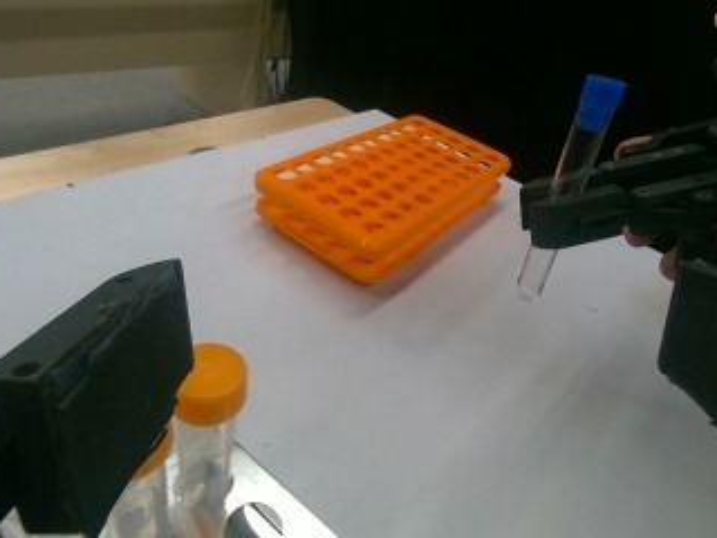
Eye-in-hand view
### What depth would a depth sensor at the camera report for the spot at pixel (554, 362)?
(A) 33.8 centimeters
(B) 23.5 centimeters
A

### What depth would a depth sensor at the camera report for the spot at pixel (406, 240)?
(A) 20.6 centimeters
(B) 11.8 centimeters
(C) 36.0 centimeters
C

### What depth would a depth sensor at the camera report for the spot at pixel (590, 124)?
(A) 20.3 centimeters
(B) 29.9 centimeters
A

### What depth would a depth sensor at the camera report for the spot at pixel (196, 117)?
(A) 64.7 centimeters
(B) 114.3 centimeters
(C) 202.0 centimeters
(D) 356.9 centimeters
C

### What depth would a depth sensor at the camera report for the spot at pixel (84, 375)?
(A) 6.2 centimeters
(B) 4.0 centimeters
A

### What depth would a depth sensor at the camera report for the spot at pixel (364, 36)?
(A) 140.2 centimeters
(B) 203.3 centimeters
A

